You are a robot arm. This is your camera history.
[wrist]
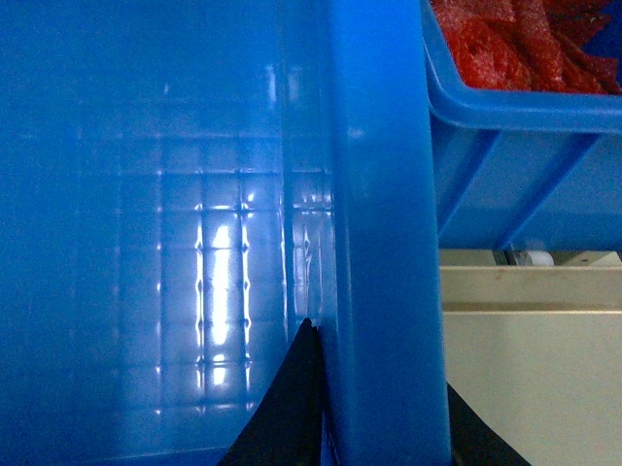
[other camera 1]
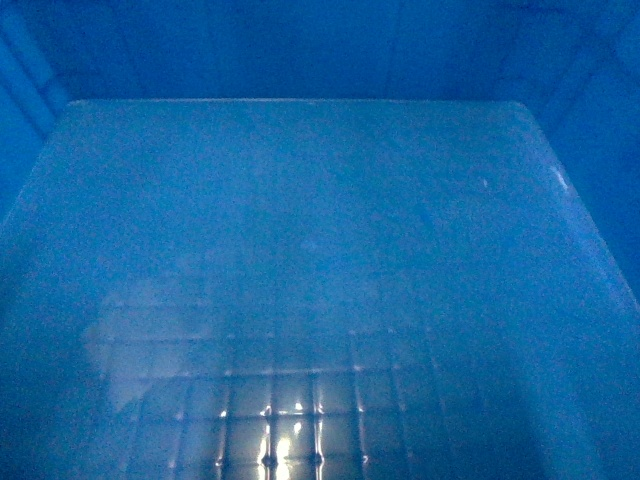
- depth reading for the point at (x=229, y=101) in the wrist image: 232mm
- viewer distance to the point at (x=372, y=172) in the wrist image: 63mm
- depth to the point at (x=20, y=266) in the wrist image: 204mm
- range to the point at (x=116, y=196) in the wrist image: 220mm
